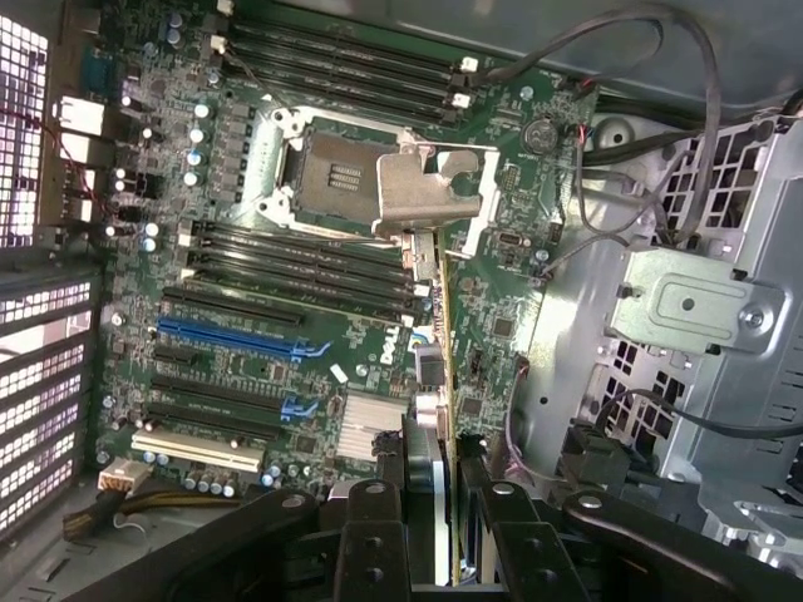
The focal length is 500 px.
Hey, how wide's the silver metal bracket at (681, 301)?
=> Around 4.8 cm across.
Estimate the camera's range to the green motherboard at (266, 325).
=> Estimated at 32.5 cm.
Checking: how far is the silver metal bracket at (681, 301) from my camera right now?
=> Around 24.6 cm.
